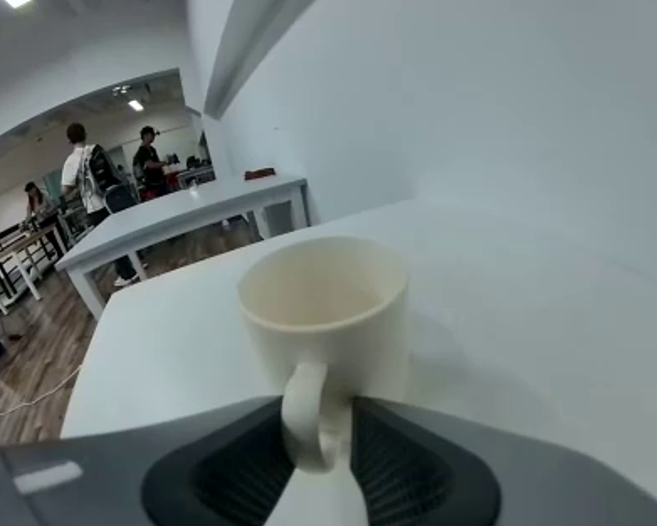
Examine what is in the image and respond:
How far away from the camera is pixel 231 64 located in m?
1.225

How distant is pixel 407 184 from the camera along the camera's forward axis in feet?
1.668

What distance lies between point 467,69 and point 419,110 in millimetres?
120

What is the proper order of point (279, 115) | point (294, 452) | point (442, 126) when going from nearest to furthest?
point (294, 452) → point (442, 126) → point (279, 115)

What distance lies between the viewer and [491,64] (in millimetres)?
266

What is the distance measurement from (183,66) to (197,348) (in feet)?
11.498

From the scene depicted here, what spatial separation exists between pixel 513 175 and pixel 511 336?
25.4 cm

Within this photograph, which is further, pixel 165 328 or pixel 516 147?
pixel 516 147

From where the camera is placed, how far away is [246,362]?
0.617 feet

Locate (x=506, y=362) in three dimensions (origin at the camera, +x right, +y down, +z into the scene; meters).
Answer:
(0.129, 0.070, 0.153)

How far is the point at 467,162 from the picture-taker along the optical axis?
36.5cm

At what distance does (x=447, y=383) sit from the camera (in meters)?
0.148

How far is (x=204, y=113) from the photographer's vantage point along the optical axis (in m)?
2.414

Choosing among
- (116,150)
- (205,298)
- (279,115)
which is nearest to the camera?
(205,298)

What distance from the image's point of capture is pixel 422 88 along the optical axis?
0.387 m

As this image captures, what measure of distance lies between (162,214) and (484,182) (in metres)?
1.023

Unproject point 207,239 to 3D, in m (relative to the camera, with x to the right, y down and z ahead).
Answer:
(-1.425, -0.287, 2.819)

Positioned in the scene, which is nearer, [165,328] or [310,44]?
[165,328]

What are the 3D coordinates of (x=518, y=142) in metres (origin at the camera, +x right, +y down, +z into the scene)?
(0.256, -0.166, 0.280)

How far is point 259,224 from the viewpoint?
186.1 cm

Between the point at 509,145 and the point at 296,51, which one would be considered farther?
the point at 296,51

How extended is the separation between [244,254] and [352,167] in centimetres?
43.5

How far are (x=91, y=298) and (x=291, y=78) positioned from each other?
3.516 feet
